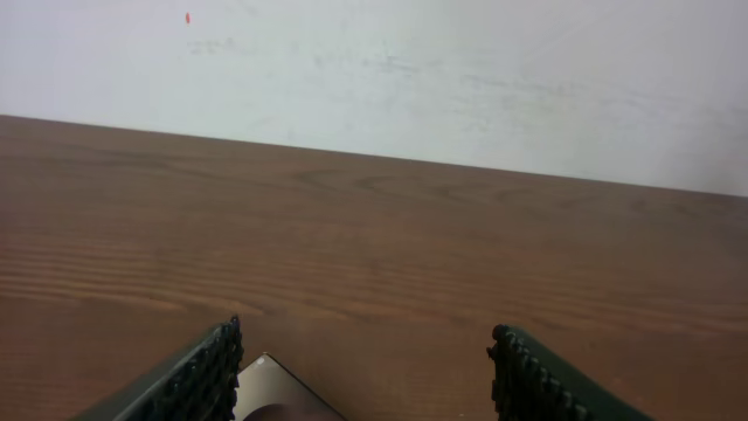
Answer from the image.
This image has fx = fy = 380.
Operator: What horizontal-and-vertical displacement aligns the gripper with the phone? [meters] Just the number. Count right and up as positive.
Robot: [-0.065, -0.141]
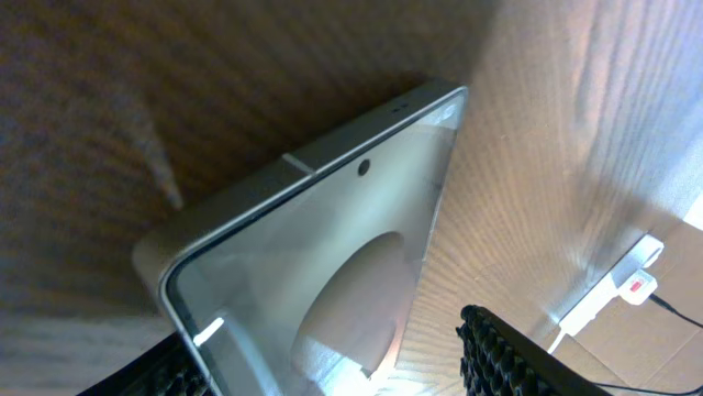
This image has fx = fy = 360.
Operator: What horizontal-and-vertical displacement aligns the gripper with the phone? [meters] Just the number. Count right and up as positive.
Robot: [-0.014, 0.027]
